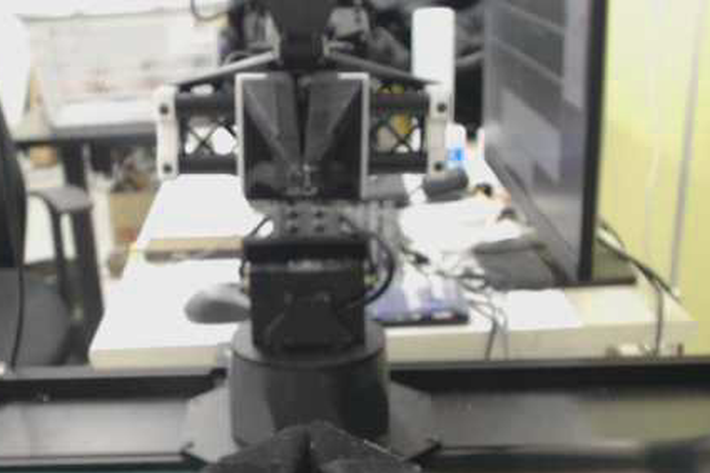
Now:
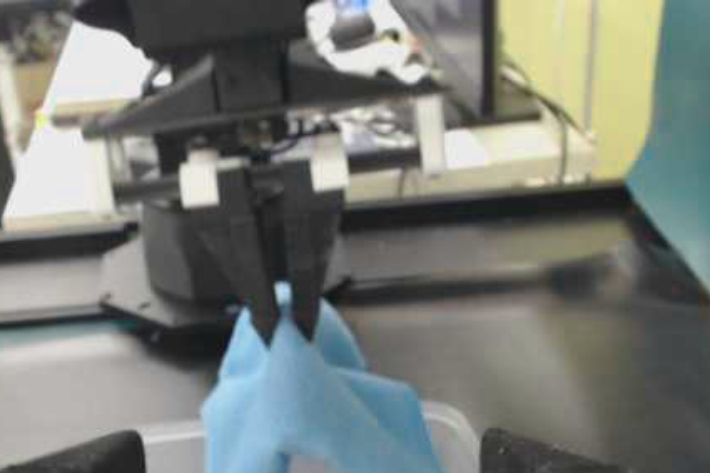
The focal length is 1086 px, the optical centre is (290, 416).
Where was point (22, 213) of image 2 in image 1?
[109, 347]
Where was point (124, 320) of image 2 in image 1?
[205, 470]
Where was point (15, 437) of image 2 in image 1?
out of view
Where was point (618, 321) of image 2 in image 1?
out of view
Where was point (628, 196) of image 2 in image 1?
out of view
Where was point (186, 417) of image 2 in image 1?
out of view
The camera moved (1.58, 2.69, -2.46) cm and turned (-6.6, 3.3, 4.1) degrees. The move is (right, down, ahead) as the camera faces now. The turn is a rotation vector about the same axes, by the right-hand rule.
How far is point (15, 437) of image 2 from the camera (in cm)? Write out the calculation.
Same point in image 1: out of view, so can't triangulate
Depth by eye ≈ 67.7 cm
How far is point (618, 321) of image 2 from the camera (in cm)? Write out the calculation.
Same point in image 1: out of view, so can't triangulate
Depth by eye ≈ 76.6 cm
